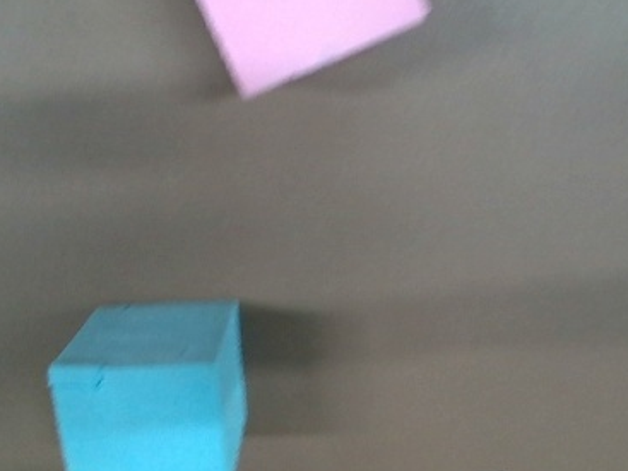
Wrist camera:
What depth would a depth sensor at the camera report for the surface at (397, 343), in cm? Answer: 29.1 centimetres
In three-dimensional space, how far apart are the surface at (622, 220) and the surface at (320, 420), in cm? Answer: 15.8 centimetres
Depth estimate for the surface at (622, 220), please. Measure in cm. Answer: 27.1 centimetres
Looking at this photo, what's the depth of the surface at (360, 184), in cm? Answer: 27.1 centimetres
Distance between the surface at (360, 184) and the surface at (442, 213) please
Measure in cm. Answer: 3.6 centimetres
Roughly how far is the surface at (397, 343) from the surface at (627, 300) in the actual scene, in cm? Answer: 10.0 centimetres
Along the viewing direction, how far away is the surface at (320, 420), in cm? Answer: 30.4 centimetres
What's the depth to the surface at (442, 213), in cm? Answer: 27.3 centimetres
